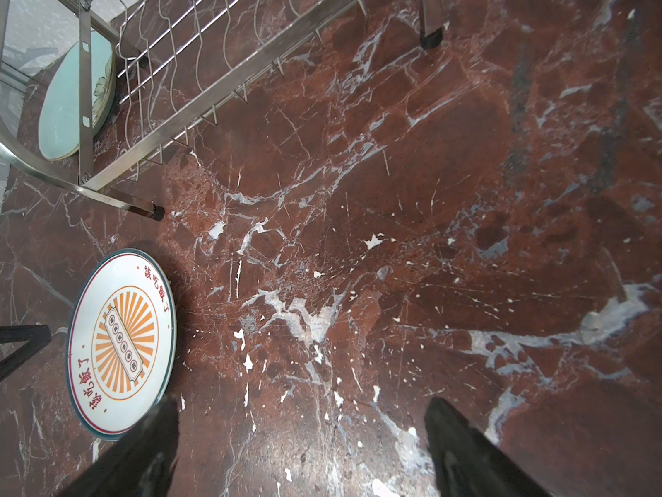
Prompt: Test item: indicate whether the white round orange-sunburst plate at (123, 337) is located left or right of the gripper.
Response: left

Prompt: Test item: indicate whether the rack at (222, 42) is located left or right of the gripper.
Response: left

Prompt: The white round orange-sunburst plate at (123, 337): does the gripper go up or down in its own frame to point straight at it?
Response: down

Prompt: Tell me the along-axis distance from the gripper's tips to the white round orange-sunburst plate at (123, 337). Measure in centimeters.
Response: 17.9 cm

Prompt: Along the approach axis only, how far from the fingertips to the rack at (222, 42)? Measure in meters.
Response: 0.340 m

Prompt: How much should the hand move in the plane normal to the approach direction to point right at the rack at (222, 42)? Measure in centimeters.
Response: 8.6 cm to the left and 14.5 cm up

